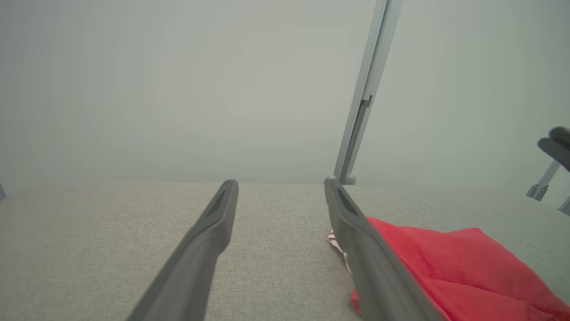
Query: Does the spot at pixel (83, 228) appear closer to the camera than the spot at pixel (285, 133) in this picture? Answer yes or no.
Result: Yes.
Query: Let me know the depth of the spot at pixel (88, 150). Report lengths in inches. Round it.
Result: ~22 inches.
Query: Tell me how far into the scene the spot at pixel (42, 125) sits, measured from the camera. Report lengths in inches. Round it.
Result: ~20 inches.
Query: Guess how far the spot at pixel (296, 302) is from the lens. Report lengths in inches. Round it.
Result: ~8 inches.
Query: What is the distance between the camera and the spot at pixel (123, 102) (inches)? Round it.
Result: ~20 inches.
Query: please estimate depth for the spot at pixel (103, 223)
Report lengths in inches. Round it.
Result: ~10 inches.
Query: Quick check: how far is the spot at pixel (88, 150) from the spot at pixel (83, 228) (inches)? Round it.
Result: ~17 inches.
